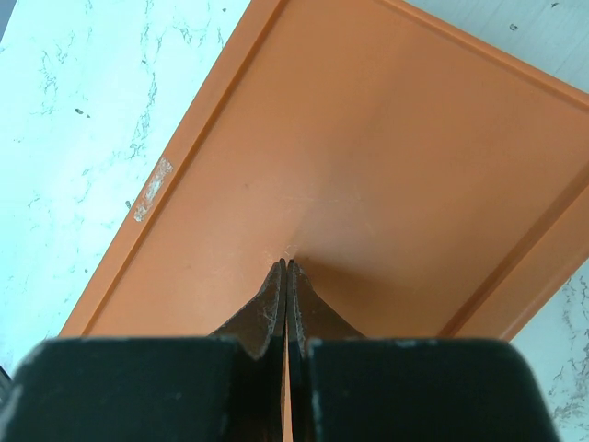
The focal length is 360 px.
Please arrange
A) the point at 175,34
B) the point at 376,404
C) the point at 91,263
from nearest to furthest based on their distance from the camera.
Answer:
the point at 376,404, the point at 175,34, the point at 91,263

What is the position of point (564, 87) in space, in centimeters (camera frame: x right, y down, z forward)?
(9.3, -4.6, 12.2)

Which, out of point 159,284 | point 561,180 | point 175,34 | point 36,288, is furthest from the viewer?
point 36,288

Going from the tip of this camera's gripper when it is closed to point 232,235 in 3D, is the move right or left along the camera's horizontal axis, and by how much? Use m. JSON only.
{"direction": "left", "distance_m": 0.026}

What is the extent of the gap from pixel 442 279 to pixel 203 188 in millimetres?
110

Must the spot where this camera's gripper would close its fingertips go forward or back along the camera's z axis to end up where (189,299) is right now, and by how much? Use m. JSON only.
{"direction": "forward", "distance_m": 0.023}

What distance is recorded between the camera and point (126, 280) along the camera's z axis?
7.26 inches

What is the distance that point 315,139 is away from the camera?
15.2 centimetres

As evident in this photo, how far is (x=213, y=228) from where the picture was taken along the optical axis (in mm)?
168

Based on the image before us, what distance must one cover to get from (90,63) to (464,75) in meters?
0.406

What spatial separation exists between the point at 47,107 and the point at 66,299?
22.5 cm

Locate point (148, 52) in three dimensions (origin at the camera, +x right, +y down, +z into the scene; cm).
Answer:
(-14.7, -17.3, 36.4)

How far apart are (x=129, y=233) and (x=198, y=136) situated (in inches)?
2.40

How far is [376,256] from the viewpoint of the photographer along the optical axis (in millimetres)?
143

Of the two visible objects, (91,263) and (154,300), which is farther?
(91,263)

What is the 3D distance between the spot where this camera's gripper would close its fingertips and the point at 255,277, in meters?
0.020

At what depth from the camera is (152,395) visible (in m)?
0.031

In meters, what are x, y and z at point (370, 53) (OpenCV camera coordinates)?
(0.031, -0.068, 0.144)

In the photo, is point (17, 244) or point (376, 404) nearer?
point (376, 404)

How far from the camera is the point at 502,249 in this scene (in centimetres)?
12.7

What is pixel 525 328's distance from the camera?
0.246 meters

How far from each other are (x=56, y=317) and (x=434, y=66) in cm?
45.9

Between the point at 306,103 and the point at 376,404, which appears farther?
the point at 306,103

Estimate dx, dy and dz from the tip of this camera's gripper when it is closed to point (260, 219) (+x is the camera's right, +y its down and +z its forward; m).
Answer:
(-0.012, -0.022, 0.011)

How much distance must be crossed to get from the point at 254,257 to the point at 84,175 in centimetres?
32.4

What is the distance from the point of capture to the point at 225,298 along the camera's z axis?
166 millimetres

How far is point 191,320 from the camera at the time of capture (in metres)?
0.172
